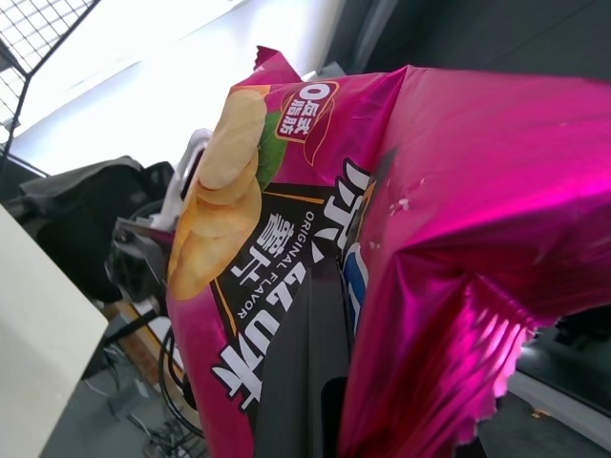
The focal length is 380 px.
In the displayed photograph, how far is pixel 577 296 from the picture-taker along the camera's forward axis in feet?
0.227

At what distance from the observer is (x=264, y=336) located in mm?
111

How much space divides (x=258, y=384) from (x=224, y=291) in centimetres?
3.7

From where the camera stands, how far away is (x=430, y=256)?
0.066 meters

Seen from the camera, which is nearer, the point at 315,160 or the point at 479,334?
the point at 479,334

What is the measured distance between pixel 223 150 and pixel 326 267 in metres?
0.086

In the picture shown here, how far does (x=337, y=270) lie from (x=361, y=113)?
0.190 ft

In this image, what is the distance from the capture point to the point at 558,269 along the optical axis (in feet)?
0.216

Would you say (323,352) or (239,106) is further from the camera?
(239,106)

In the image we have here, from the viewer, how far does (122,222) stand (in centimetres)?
25.5

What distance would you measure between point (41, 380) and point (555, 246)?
558mm

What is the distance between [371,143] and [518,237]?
63mm

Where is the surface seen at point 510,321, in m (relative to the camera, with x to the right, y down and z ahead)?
(0.036, 0.015, 0.065)

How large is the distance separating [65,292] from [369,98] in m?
0.734

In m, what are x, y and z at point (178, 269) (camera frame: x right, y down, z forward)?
(-0.053, 0.016, 0.158)

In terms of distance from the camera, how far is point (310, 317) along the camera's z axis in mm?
75

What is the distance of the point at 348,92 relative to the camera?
128mm

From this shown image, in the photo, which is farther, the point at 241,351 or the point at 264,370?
the point at 241,351

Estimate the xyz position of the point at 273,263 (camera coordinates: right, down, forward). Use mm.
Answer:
(-10, 10, 122)

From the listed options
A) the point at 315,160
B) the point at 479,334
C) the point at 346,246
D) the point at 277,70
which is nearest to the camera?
the point at 479,334

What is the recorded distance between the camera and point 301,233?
0.398ft

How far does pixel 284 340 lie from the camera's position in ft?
0.240

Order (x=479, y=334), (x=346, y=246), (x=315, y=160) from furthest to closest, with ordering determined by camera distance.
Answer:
(x=315, y=160)
(x=346, y=246)
(x=479, y=334)
